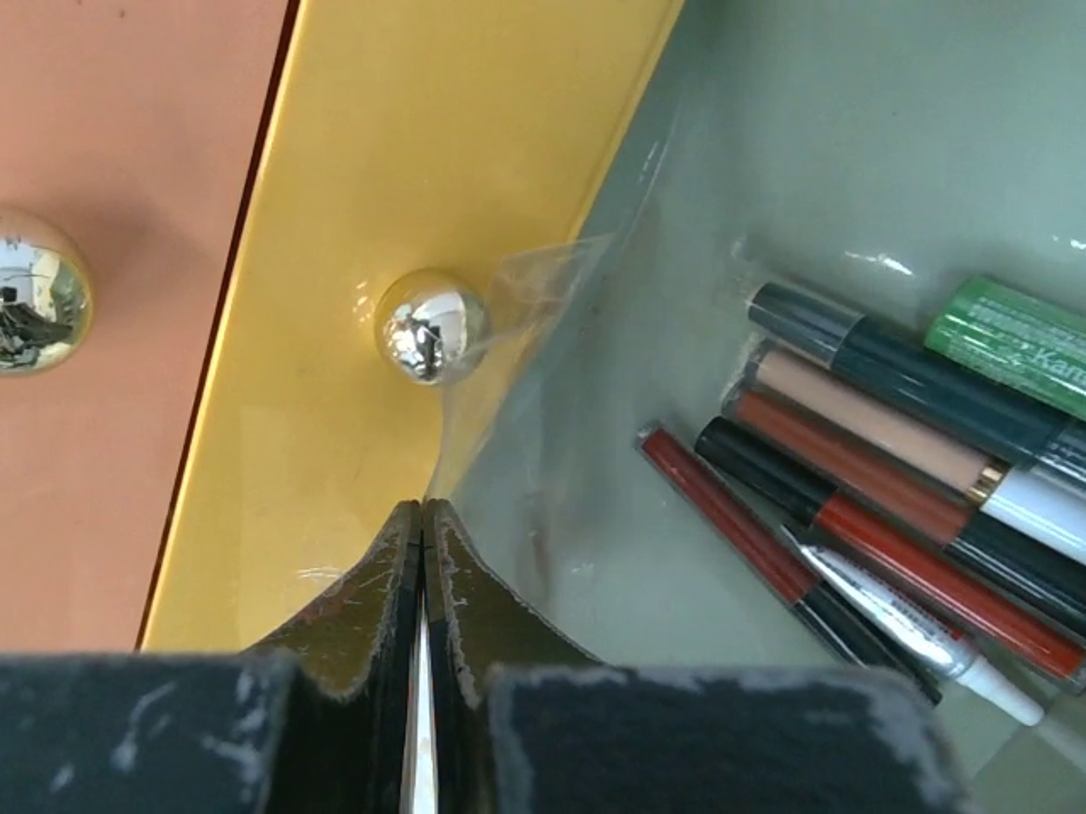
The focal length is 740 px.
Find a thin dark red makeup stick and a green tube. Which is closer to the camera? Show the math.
Thin dark red makeup stick: at (732, 448), depth ~ 21.2 cm
Green tube: at (1046, 351), depth ~ 15.5 cm
Depths: 15.5 < 21.2
Closer to the camera: green tube
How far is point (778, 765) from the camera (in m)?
0.031
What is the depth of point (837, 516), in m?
0.195
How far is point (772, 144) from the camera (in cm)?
19.2
